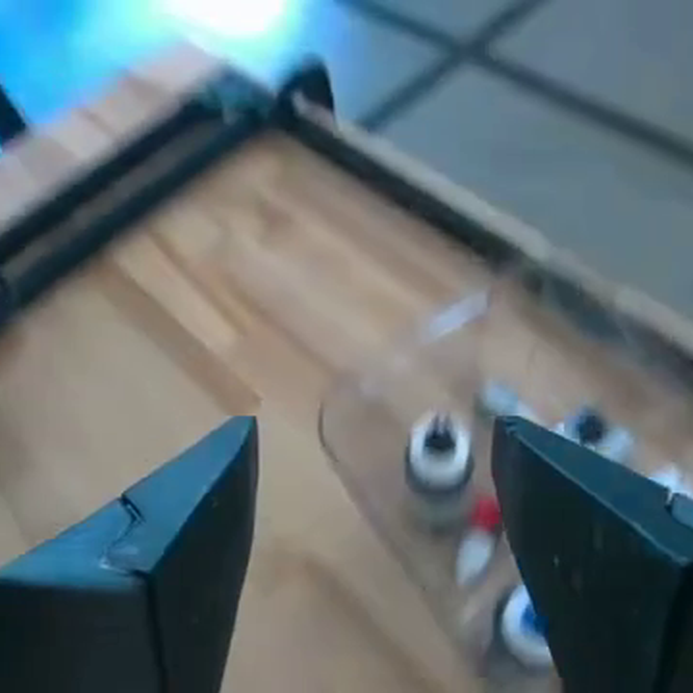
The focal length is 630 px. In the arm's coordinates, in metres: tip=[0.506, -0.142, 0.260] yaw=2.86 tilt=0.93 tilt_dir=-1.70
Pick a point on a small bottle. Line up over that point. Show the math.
Small bottle: pixel (437, 451)
Going straight down, the gripper lands at: (450, 642)
Gap right in the image ≈ 0.003 m
Gap up in the image ≈ 0.072 m
Image right, in the arm's axes = (cos(yaw), sin(yaw)) = (cos(2.86), sin(2.86)) = (-0.961, 0.278)
Image up, in the arm's axes = (-sin(yaw), cos(yaw)) = (-0.278, -0.961)
Move = gap right * image right + gap up * image up = 0.003 * (-0.961, 0.278) + 0.072 * (-0.278, -0.961) = (-0.023, -0.068) m
Goal = tip + move = (0.506, -0.142) + (-0.023, -0.068) = (0.483, -0.210) m
Distance to move = sqrt((-0.023)^2 + (-0.068)^2) = 0.072 m
Lined up before the move (within 0.02 m)? 0.072 >= 0.02, so no
